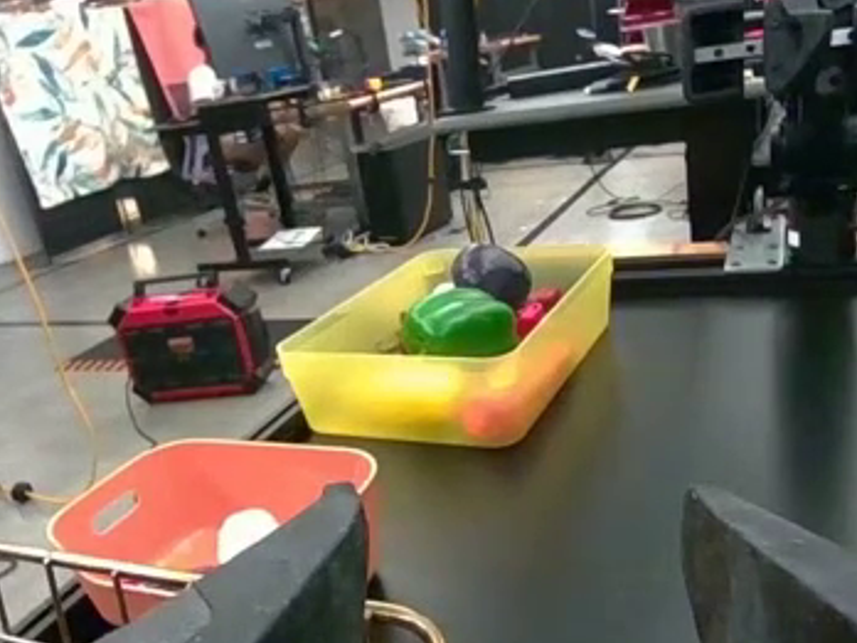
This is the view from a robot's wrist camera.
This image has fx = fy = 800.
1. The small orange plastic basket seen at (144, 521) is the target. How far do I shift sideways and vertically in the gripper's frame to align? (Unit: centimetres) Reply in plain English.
It's 18.5 cm to the left and 17.0 cm down in the gripper's frame.
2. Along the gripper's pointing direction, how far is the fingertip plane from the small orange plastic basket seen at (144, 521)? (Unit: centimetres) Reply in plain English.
About 29.2 cm, forward only.
